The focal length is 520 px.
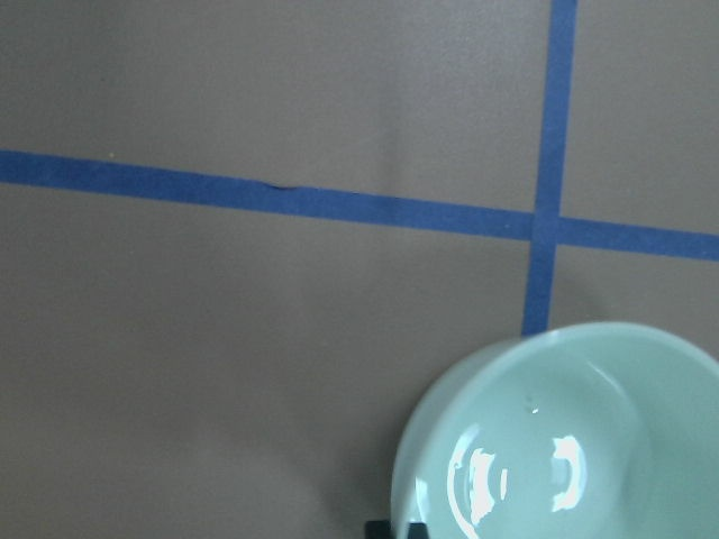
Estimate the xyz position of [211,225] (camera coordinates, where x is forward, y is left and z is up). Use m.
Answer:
(0.168, 0.048, 0.015)

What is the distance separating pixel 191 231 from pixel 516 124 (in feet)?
0.383

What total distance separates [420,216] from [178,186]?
80mm

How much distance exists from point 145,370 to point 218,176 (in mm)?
66

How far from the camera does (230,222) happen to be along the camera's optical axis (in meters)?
0.169

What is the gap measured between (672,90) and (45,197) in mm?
220

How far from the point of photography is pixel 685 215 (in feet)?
0.639

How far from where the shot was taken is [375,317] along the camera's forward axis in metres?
0.177

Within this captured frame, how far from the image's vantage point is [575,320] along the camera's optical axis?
18.8 cm

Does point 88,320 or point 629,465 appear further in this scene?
point 629,465

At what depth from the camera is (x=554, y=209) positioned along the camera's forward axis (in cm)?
18.5

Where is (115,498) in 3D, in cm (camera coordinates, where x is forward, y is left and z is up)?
(16.7, 7.8, -7.3)

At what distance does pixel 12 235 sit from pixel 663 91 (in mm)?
228

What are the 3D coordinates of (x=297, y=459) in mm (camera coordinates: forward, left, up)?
(175, 21, -63)

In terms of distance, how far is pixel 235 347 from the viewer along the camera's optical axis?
0.170m

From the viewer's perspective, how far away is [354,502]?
178 mm

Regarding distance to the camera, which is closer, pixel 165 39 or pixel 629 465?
pixel 165 39

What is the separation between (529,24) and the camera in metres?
0.182

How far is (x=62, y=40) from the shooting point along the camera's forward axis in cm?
16.0

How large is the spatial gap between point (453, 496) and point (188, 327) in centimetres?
10.7

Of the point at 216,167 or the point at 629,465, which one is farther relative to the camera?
the point at 629,465
